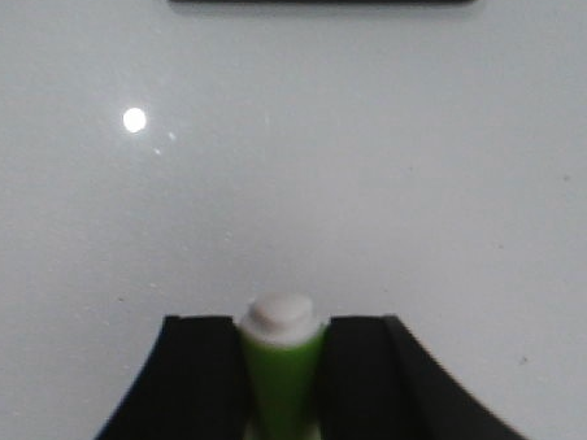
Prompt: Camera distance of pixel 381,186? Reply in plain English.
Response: It's roughly 294 millimetres from the lens.

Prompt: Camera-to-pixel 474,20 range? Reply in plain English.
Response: Around 321 millimetres.

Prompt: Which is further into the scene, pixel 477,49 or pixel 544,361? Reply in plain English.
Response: Probably pixel 477,49.

